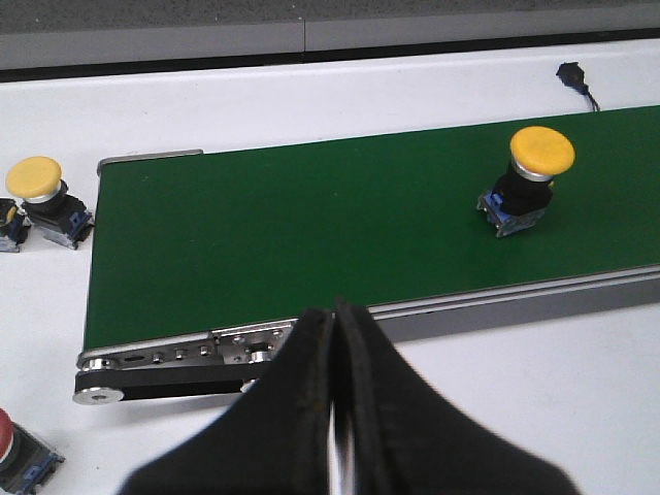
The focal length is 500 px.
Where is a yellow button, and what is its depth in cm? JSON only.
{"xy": [543, 152], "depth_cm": 30.9}
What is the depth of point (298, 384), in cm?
8.1
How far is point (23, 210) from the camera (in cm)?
42.4
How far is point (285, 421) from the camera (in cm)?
7.0
